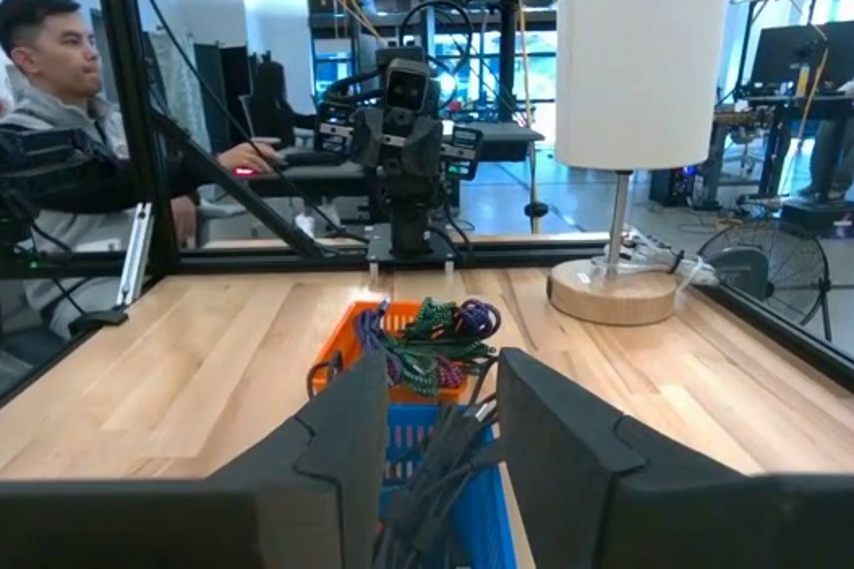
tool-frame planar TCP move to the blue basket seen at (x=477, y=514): right 3 cm / down 15 cm
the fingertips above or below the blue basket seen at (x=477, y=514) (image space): above
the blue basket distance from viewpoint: 26 cm
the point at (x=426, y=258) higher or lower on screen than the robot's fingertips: higher
